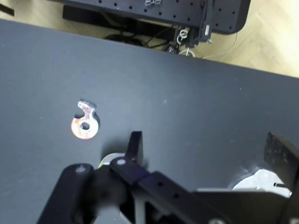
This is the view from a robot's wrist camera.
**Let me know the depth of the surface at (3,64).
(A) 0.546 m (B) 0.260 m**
(A)

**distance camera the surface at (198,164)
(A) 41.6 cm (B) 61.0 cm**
(B)

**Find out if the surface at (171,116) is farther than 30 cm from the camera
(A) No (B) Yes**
(B)

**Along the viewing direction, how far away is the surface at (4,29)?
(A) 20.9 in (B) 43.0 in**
(A)

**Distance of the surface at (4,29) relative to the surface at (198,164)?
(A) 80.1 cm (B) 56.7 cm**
(B)

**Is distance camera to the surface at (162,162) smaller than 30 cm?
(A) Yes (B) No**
(B)

